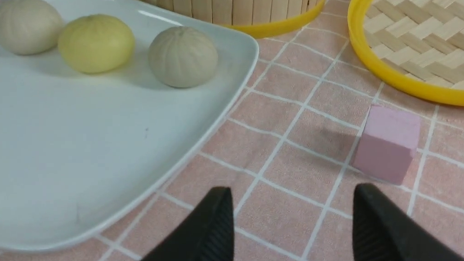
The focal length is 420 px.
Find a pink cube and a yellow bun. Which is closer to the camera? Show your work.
Pink cube: at (388, 143), depth ≈ 26.5 cm
Yellow bun: at (96, 39), depth ≈ 31.2 cm
Compare the depths: 26.5 < 31.2
Closer to the camera: pink cube
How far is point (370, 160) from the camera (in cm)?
27.9
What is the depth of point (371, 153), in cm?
27.5
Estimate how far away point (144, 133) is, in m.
0.291
